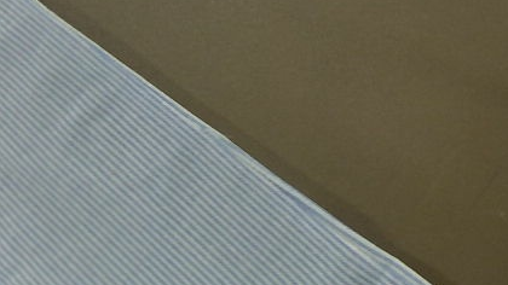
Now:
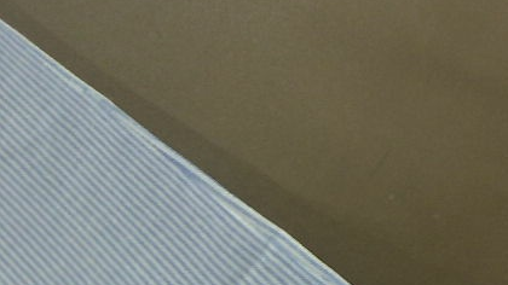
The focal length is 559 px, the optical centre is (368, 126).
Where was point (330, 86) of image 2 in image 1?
[439, 111]
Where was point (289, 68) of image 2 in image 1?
[398, 95]
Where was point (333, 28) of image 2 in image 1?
[439, 55]
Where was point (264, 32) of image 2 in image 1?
[372, 60]
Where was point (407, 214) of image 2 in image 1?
out of view
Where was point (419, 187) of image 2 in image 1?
out of view
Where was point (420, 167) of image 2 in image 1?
out of view
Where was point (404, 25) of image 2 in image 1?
out of view
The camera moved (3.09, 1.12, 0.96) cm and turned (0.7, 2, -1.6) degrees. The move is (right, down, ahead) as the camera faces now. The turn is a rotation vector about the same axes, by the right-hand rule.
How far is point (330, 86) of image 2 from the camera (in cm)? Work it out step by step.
Same point in image 1: (439, 111)
Lens distortion: small
Without the rotation = (439, 111) rotated by (-0.7, -2, 1.6) degrees = (420, 120)
Shift in x = 420 - 330 = 90 px
Pixels from centre = 420 - 368 = 52 px
Depth = (focal length * move right - pixels from centre * move ahead) / shift = (559 * 3.09 - 52 * 0.96) / 90 = (1727.31 - 49.92) / 90 = 1677.39 / 90 = 18.6 cm
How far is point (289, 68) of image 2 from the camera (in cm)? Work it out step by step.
Same point in image 1: (398, 95)
Lens distortion: small
Without the rotation = (398, 95) rotated by (-0.7, -2, 1.6) degrees = (379, 102)
Shift in x = 379 - 289 = 90 px
Pixels from centre = 379 - 368 = 11 px
Depth = (focal length * move right - pixels from centre * move ahead) / shift = (559 * 3.09 - 11 * 0.96) / 90 = (1727.31 - 10.56) / 90 = 1716.75 / 90 = 19.1 cm
